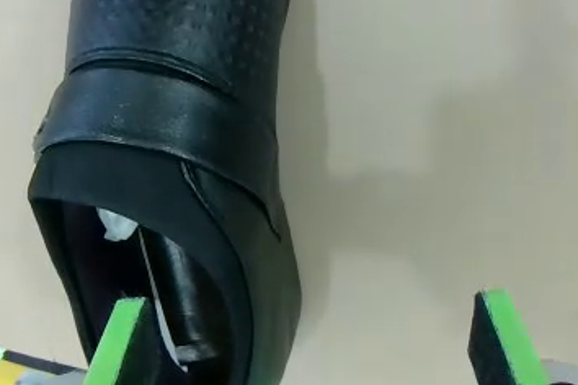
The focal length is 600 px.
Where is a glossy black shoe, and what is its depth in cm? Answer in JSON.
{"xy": [154, 144], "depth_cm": 15.7}
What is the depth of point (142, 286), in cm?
19.7
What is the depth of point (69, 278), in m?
0.188
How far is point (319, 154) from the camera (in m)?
0.240
